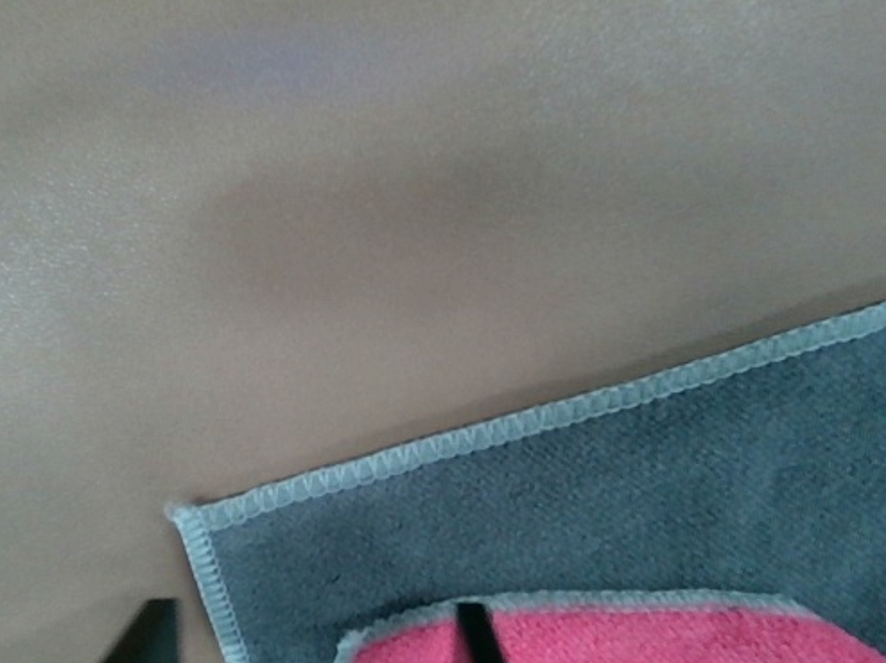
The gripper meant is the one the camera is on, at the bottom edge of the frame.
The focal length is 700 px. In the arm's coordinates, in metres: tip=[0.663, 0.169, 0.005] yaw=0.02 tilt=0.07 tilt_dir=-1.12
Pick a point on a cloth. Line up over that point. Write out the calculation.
Cloth: pixel (766, 466)
Spot straight below the gripper: (321, 621)
Offset right in the picture ≈ 0.108 m
Offset up in the picture ≈ 0.037 m
Picture right, in the arm's axes = (cos(yaw), sin(yaw)) = (cos(0.02), sin(0.02)) = (1.000, 0.020)
Picture up, in the arm's axes = (-sin(yaw), cos(yaw)) = (-0.020, 1.000)
Move = offset right × picture right + offset up × picture up = 0.108 × (1.000, 0.020) + 0.037 × (-0.020, 1.000) = (0.107, 0.039) m
Goal = tip + move = (0.663, 0.169) + (0.107, 0.039) = (0.770, 0.208) m
Distance to move = √(0.107² + 0.039²) = 0.114 m
Lined up before moving (within 0.02 m)? 0.114 ≥ 0.02, so no
